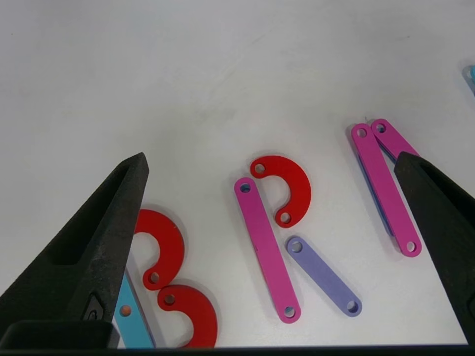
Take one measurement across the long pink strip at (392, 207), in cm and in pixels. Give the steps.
True size ≈ 13.0 cm
Edge pixels: (357, 125), (414, 256)
Size in pixels = sqrt((414 - 357)^2 + (256 - 125)^2) = 143 px
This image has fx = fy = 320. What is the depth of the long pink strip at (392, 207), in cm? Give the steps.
Distance from the camera = focal length * true size / size in pixels = 320 * 13.0 / 143 = 29.1 cm
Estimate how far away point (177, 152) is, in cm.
29.7
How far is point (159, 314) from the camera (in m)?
0.272
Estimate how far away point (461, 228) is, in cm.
8.5
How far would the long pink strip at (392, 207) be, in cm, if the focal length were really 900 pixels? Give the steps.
Distance from the camera = focal length * true size / size in pixels = 900 * 13.0 / 143 = 81.8 cm
